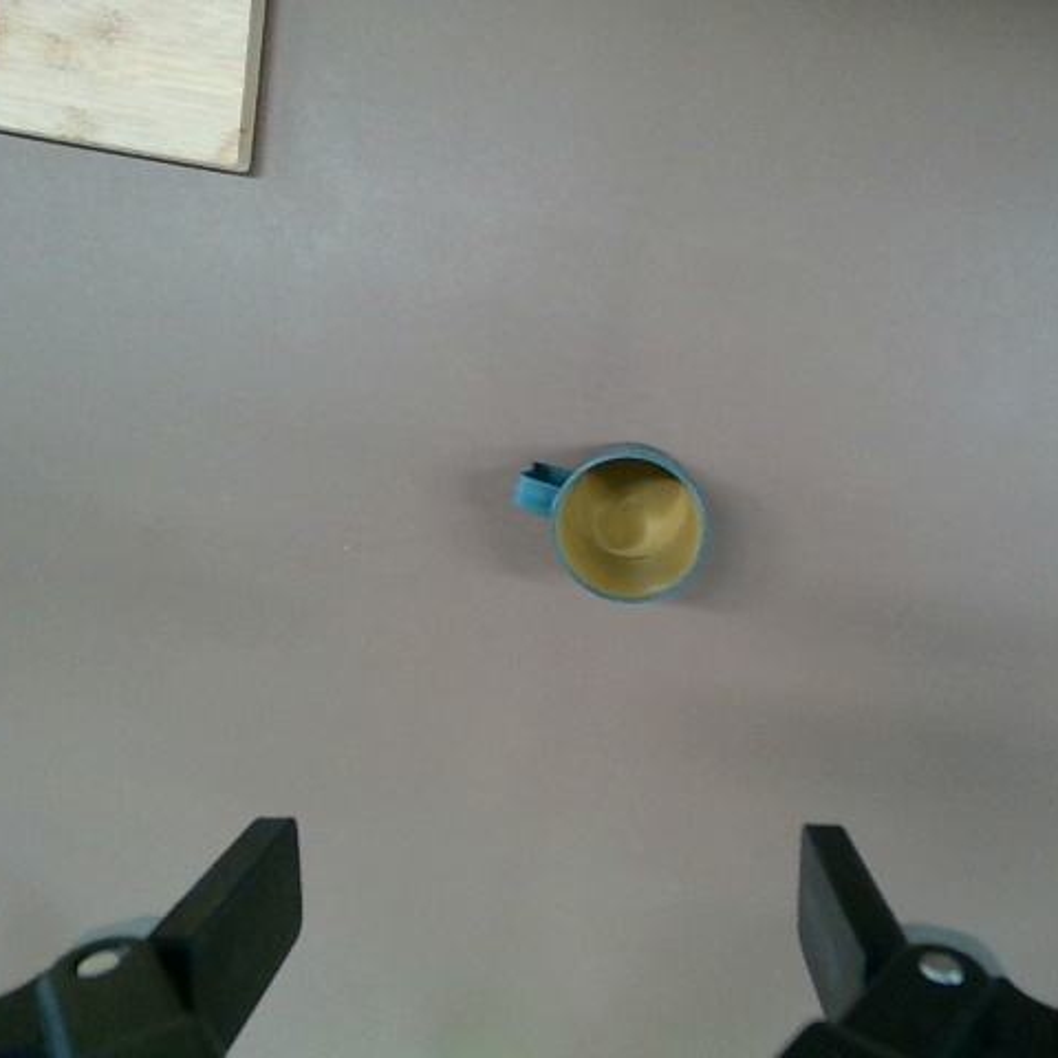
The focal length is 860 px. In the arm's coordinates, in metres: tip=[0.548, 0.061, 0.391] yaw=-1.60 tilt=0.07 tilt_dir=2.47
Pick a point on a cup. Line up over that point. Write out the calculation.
Cup: pixel (624, 512)
Going straight down, the gripper lands at: (615, 521)
Offset right in the image ≈ 0.006 m
Offset up in the image ≈ 0.006 m
Image right, in the arm's axes = (cos(yaw), sin(yaw)) = (cos(-1.60), sin(-1.60)) = (-0.029, -1.000)
Image up, in the arm's axes = (-sin(yaw), cos(yaw)) = (1.000, -0.029)
Move = offset right × image right + offset up × image up = 0.006 × (-0.029, -1.000) + 0.006 × (1.000, -0.029) = (0.006, -0.006) m
Goal = tip + move = (0.548, 0.061) + (0.006, -0.006) = (0.554, 0.055) m
Distance to move = √(0.006² + (-0.006)²) = 0.008 m
Lined up already (within 0.02 m)? 0.008 < 0.02, so yes
